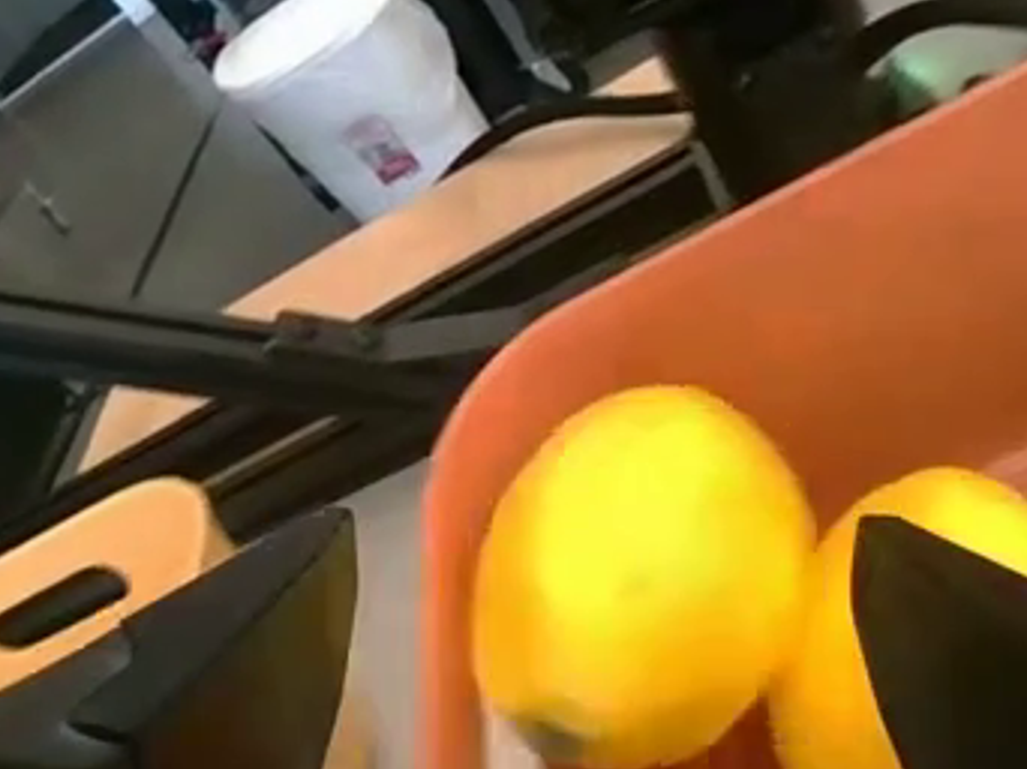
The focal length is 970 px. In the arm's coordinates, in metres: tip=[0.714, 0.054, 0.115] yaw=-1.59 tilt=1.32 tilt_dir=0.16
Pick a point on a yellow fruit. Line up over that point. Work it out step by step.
Yellow fruit: at (638, 584)
Where the gripper would land: (810, 765)
Offset right in the picture ≈ -0.010 m
Offset up in the picture ≈ 0.017 m
Picture right, in the arm's axes = (cos(yaw), sin(yaw)) = (cos(-1.59), sin(-1.59)) = (-0.019, -1.000)
Picture up, in the arm's axes = (-sin(yaw), cos(yaw)) = (1.000, -0.019)
Move = offset right × picture right + offset up × picture up = -0.010 × (-0.019, -1.000) + 0.017 × (1.000, -0.019) = (0.017, 0.010) m
New position = tip + move = (0.714, 0.054) + (0.017, 0.010) = (0.731, 0.064) m
Length of the move = √(0.017² + 0.010²) = 0.01972 m
Lined up before moving (within 0.02 m)? 0.01972 < 0.02, so yes
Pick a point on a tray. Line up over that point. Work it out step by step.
Tray: at (818, 223)
Where the gripper would land: (810, 765)
Offset right in the picture ≈ 0.033 m
Offset up in the picture ≈ 0.080 m
Picture right, in the arm's axes = (cos(yaw), sin(yaw)) = (cos(-1.59), sin(-1.59)) = (-0.019, -1.000)
Picture up, in the arm's axes = (-sin(yaw), cos(yaw)) = (1.000, -0.019)
Move = offset right × picture right + offset up × picture up = 0.033 × (-0.019, -1.000) + 0.080 × (1.000, -0.019) = (0.079, -0.035) m
New position = tip + move = (0.714, 0.054) + (0.079, -0.035) = (0.793, 0.019) m
Length of the move = √(0.079² + (-0.035)²) = 0.086 m
Lined up before moving (within 0.02 m)? 0.086 ≥ 0.02, so no
